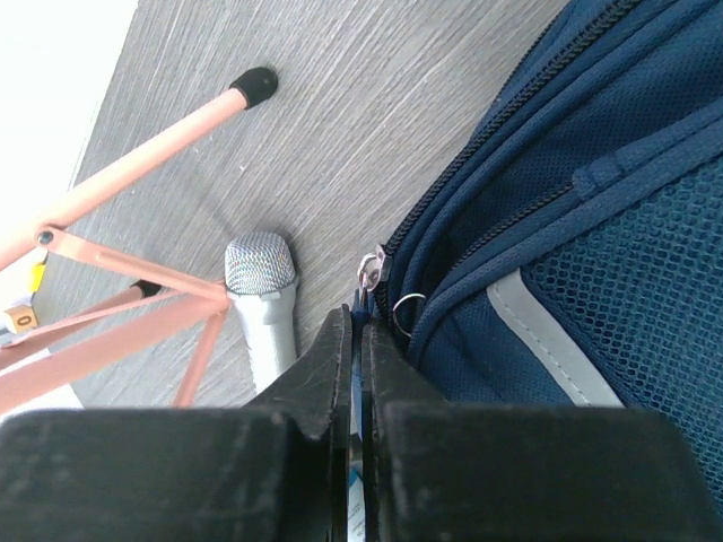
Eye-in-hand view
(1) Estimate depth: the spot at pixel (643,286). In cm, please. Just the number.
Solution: 12.8
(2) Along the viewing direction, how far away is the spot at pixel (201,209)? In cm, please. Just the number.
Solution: 39.1
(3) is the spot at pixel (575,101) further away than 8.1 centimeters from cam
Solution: yes
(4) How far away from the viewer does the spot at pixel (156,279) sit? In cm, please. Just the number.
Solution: 28.4
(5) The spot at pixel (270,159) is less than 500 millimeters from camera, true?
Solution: yes
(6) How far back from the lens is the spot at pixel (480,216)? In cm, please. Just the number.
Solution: 14.6
